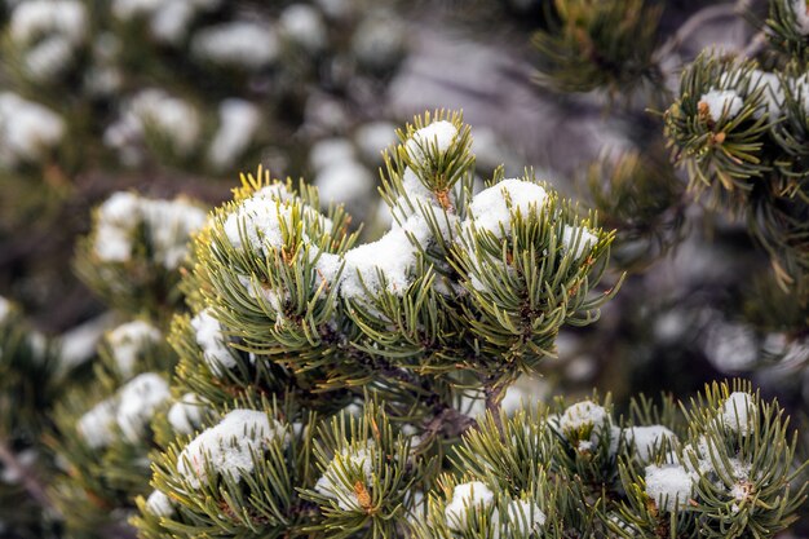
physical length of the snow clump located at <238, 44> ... 0.079 m.
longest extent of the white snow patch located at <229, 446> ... 0.056 m.
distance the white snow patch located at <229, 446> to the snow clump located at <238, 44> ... 0.518 m.
